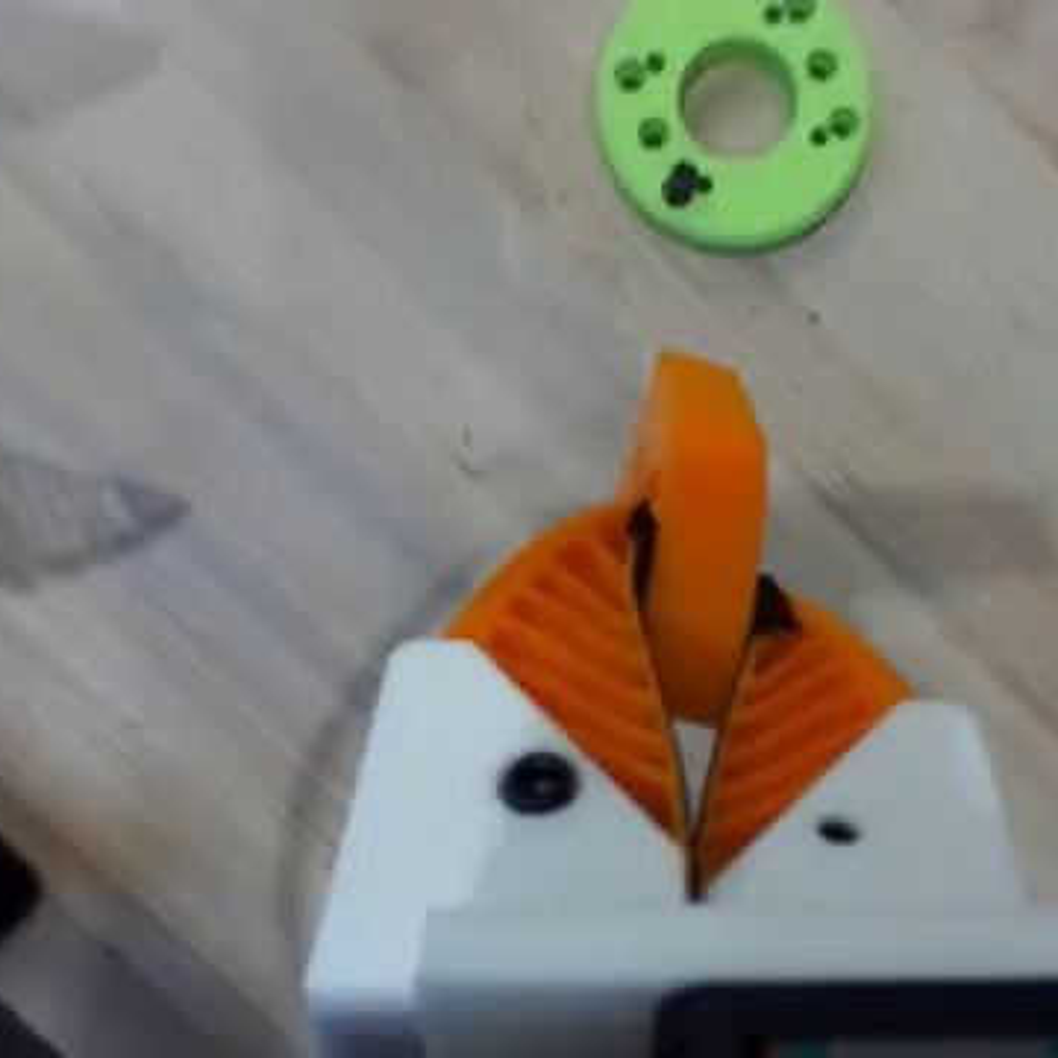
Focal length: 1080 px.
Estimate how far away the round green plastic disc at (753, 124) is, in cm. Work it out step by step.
Actual span ~ 8.5 cm
Edge pixels: (598, 124), (871, 124)
Span in the image = 871 - 598 = 273 px
Depth = focal length * actual span / span in the image = 1080 * 8.5 / 273 = 33.6 cm
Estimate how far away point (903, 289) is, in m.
0.361
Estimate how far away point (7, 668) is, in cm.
35.3
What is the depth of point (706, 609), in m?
0.187
